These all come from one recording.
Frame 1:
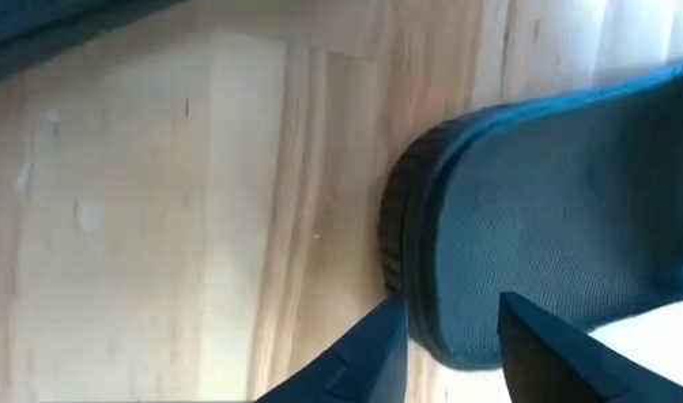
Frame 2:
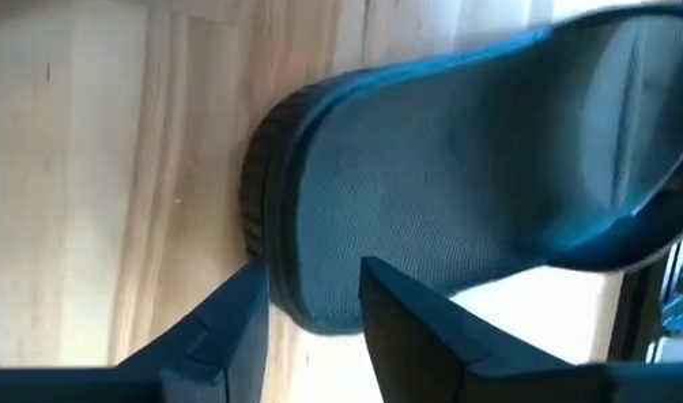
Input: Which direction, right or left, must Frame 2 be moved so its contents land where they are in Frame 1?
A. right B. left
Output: A. right
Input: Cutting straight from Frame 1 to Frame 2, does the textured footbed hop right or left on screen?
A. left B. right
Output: A. left
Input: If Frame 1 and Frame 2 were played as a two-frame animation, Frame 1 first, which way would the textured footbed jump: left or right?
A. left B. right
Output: A. left
